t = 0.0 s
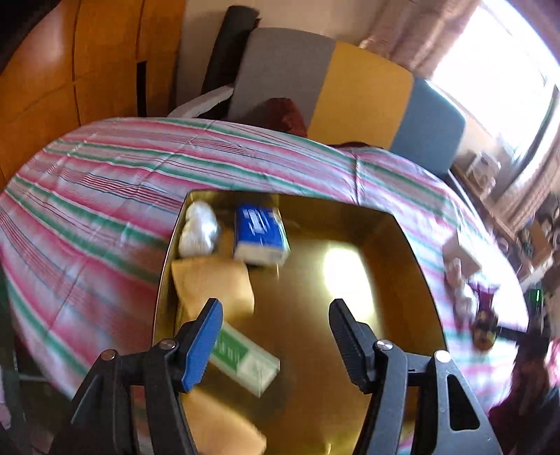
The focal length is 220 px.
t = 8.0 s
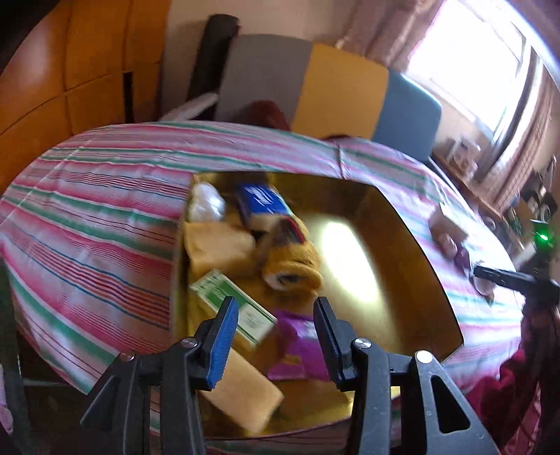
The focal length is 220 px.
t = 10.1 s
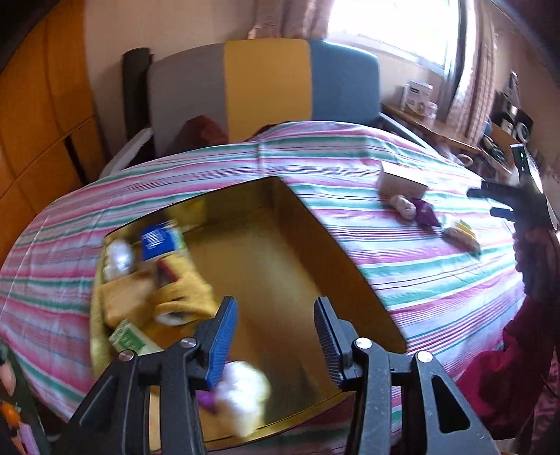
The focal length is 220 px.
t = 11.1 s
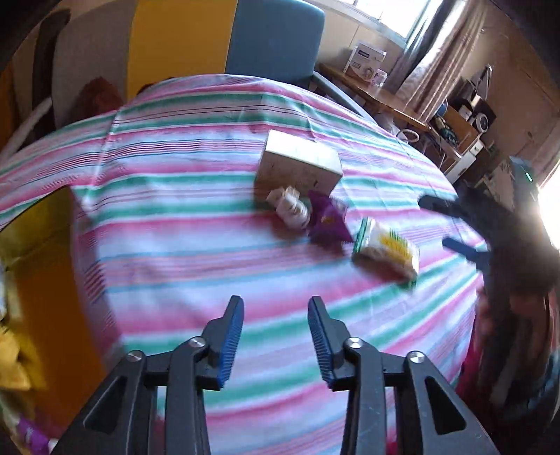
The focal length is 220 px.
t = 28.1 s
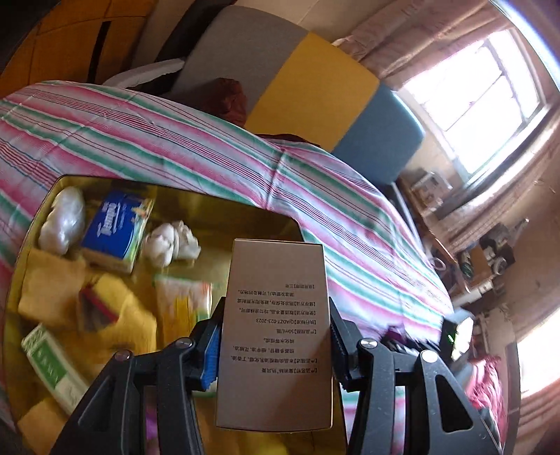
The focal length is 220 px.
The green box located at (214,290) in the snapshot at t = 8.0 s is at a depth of 17.5cm.
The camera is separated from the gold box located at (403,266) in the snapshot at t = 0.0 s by 24.7cm.
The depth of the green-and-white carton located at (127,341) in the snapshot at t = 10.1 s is 16.4cm.
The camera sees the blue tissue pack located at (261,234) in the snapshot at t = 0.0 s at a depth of 21.7cm.
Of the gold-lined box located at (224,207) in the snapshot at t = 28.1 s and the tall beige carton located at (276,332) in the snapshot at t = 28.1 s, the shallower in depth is the tall beige carton.
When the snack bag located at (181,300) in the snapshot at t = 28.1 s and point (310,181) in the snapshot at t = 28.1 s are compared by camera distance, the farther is point (310,181) in the snapshot at t = 28.1 s.
